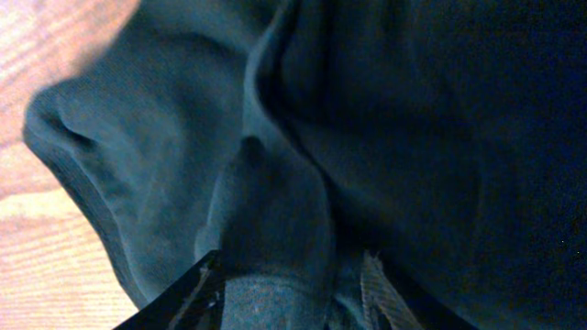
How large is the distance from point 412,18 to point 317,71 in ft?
0.095

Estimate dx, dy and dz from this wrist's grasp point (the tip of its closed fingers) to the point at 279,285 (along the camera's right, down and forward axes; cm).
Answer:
(-0.3, 0.1, -0.6)

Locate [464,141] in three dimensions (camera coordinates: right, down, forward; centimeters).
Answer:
(4.9, -0.6, 8.3)

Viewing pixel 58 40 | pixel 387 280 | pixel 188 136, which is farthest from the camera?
pixel 58 40

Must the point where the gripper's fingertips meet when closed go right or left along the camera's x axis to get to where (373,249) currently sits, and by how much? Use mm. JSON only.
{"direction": "right", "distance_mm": 26}

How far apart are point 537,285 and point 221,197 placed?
0.095 metres

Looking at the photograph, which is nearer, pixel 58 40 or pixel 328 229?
pixel 328 229

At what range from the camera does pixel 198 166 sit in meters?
0.111

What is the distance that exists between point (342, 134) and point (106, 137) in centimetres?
9.7

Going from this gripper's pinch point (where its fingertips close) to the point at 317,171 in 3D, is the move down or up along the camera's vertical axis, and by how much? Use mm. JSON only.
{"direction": "up", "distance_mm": 32}

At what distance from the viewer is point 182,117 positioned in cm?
10.7

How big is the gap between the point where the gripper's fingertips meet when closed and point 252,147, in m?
0.042

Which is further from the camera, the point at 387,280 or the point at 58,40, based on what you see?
the point at 58,40

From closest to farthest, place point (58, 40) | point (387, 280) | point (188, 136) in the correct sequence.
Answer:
point (387, 280) → point (188, 136) → point (58, 40)

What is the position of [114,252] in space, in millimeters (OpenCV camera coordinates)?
(-80, 40, 134)

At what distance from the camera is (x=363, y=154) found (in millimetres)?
87

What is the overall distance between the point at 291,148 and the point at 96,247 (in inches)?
5.26

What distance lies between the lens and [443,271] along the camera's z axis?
89mm

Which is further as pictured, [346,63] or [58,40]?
[58,40]

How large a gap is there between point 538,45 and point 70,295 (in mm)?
246

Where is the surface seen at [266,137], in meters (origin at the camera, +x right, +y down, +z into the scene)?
(-0.008, -0.008, 0.095)

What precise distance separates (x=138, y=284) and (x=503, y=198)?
0.456 feet

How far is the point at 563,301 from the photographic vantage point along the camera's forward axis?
0.081 meters

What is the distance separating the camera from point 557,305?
0.082 metres

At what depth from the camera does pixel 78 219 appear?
158 mm

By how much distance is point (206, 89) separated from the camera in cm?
10.5

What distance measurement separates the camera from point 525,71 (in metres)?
0.074
